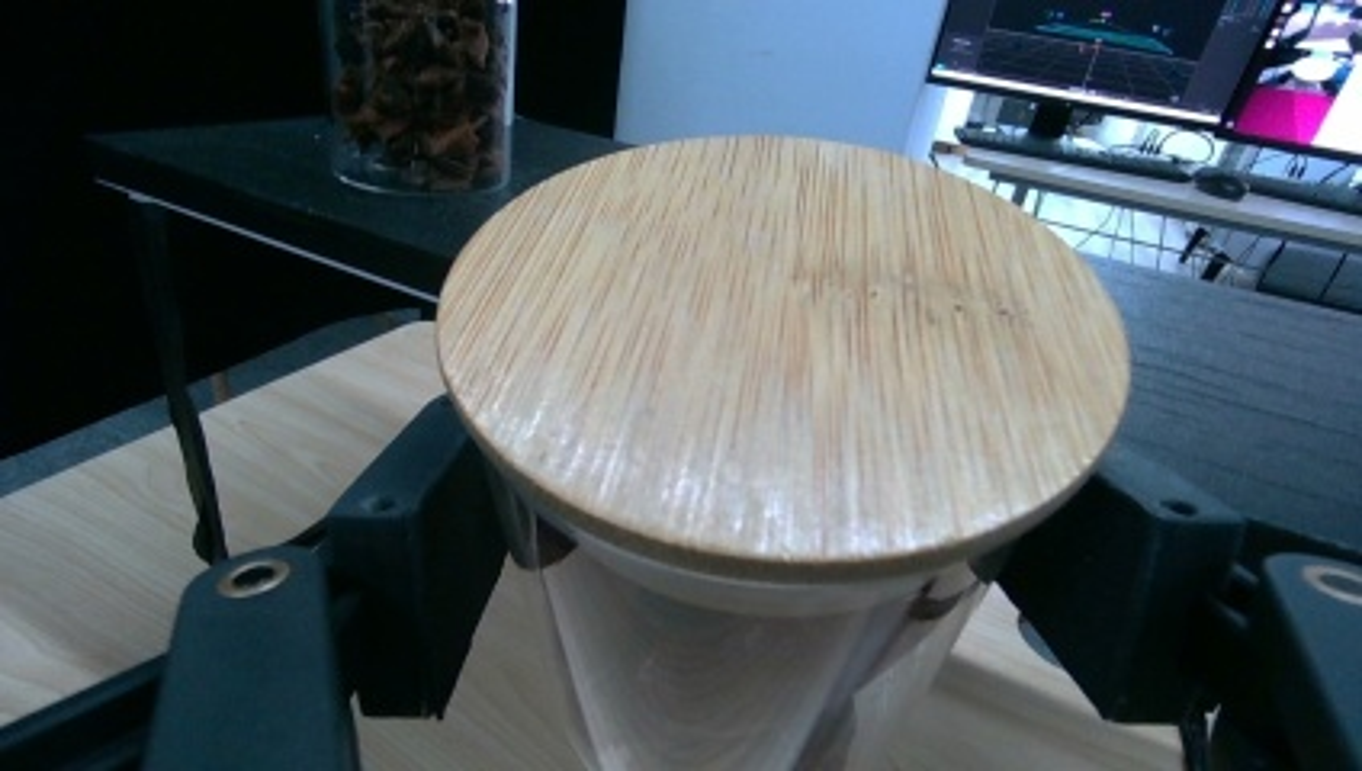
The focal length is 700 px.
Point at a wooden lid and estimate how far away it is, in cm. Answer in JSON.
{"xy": [788, 358], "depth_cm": 6.6}
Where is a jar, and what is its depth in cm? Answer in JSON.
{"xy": [419, 53], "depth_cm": 20.7}
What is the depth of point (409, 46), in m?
0.206
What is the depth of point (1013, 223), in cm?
8.5
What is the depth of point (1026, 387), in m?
0.065
